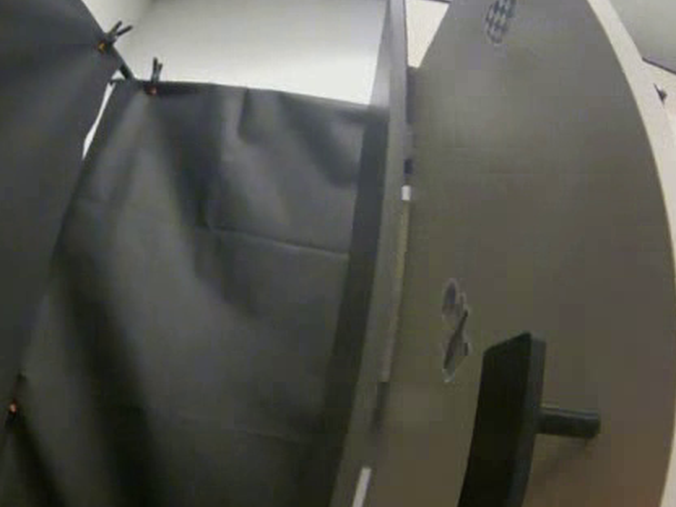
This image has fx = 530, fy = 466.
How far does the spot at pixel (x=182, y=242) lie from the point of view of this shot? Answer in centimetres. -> 86.7 cm
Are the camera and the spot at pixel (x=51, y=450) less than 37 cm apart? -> nope
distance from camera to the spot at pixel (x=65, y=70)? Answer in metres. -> 0.763 m
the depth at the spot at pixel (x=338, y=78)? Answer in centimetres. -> 172.9 cm
